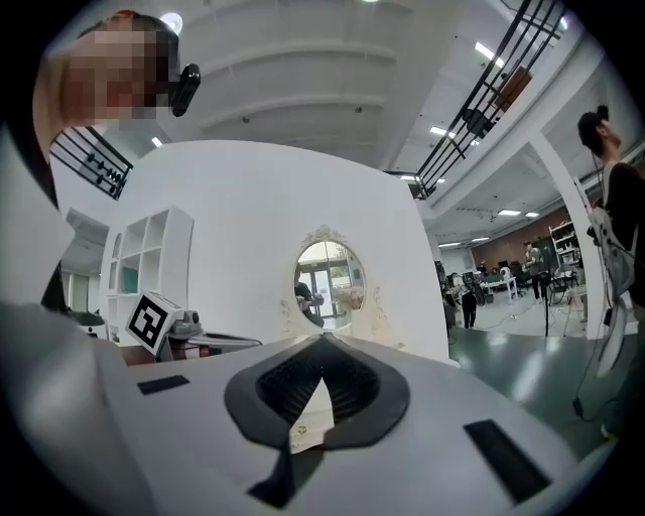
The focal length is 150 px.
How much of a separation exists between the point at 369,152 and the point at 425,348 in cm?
542.3

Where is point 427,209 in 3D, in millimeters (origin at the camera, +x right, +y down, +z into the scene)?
(2281, -1086, 2883)

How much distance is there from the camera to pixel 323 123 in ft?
10.99

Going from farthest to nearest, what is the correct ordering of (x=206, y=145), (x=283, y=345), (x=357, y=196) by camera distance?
1. (x=206, y=145)
2. (x=357, y=196)
3. (x=283, y=345)

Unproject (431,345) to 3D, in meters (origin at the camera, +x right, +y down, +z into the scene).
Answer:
(0.762, 0.613, 0.857)

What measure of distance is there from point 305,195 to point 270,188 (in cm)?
29.3

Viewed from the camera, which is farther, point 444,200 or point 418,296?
point 444,200

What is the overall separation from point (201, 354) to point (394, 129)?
17.983ft

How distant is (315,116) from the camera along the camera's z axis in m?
3.14

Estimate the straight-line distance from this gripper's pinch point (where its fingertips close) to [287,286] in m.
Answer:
0.84

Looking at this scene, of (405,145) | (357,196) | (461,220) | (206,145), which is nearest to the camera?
(357,196)

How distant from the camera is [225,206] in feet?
3.50

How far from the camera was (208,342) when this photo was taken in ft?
0.51

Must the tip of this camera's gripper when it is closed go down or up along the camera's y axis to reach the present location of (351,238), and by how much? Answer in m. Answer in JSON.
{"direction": "up", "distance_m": 0.189}

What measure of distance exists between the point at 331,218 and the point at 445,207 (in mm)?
2935

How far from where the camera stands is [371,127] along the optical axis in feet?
11.35

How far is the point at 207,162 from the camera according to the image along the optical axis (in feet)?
3.90

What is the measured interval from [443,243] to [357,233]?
525.1 centimetres

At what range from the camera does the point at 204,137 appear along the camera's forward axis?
2.98 m

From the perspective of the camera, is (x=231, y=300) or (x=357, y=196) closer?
(x=231, y=300)

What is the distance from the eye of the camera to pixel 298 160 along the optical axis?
3.919 ft

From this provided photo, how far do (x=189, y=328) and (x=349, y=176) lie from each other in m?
1.32

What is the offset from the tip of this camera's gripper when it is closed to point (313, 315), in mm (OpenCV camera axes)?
(-55, 305, 806)

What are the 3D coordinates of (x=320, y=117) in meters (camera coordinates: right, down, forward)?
(-0.078, -3.737, 3.174)

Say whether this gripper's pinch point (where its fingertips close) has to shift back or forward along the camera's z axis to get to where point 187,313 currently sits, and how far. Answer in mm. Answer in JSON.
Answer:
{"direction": "forward", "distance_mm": 78}

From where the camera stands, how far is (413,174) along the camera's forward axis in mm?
3270
